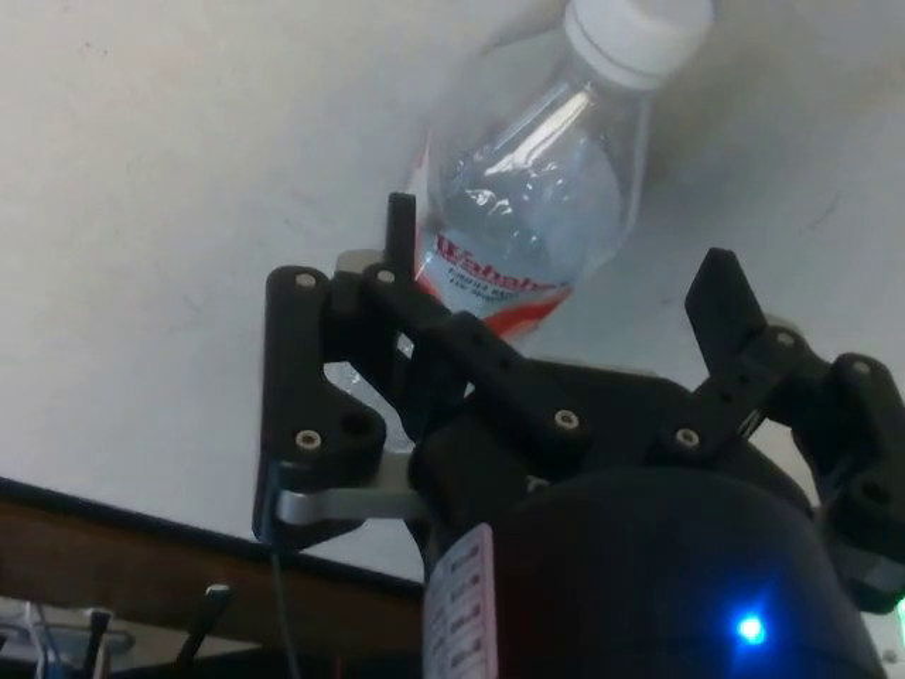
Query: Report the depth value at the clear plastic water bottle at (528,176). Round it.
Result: 23 cm
